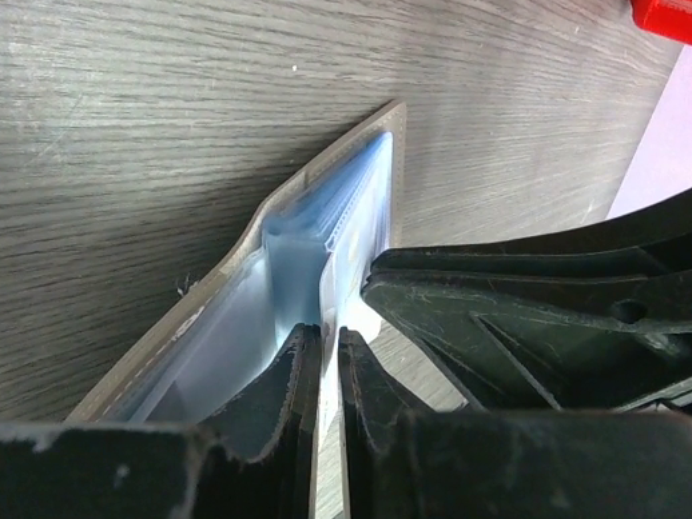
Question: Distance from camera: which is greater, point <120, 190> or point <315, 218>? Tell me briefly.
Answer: That's point <315, 218>.

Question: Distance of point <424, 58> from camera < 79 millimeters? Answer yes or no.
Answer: no

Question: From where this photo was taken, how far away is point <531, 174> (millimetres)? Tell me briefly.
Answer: That's 332 millimeters.

